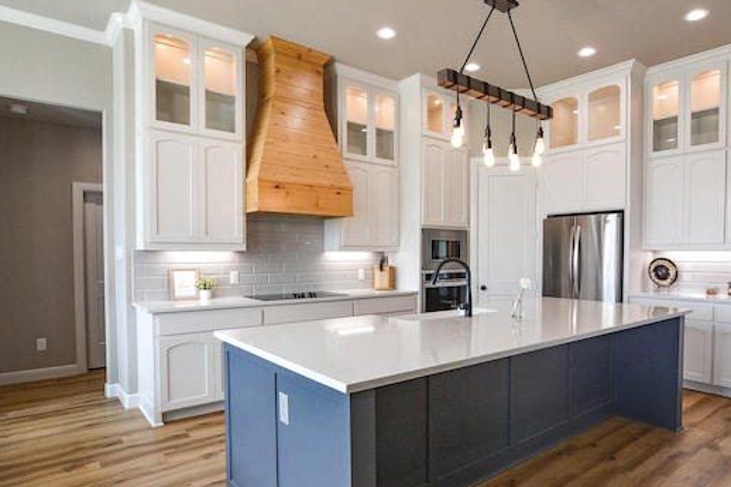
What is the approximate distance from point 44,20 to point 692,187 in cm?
545

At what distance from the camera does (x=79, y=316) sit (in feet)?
16.5

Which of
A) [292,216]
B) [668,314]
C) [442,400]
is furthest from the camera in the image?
[292,216]

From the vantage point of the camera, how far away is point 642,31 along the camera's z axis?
3.69 m

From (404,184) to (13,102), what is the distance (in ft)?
11.1

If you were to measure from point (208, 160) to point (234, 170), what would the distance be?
0.22m

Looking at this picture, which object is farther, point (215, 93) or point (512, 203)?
point (512, 203)

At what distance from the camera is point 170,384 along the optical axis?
345 centimetres

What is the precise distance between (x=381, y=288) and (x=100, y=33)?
3239 mm

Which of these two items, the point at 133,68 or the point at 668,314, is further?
the point at 133,68

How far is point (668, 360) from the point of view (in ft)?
10.3

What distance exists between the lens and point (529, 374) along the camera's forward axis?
270 centimetres

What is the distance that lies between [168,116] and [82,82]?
0.87 m

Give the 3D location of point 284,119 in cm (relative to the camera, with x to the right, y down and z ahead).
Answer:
(-67, -104, 413)

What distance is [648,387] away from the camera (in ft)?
10.5

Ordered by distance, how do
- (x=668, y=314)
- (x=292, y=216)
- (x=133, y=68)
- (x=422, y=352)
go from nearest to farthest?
(x=422, y=352) < (x=668, y=314) < (x=133, y=68) < (x=292, y=216)

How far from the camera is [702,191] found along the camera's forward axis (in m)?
4.07

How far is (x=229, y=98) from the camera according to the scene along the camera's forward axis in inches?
158

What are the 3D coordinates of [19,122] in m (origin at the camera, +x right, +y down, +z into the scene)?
(-3.24, -1.13, 4.78)

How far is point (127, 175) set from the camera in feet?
12.5

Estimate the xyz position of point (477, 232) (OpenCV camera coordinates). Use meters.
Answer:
(1.24, -0.12, 5.20)

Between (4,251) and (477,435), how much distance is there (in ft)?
15.3
